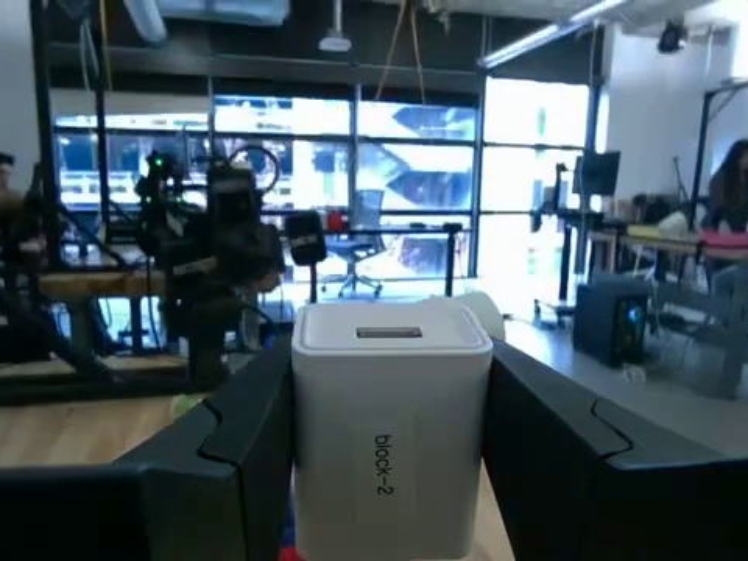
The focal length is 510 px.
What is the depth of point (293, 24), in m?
4.147
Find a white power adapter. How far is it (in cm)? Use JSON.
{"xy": [390, 359], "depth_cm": 8.8}
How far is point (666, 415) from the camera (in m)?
2.521
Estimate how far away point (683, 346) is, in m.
3.236
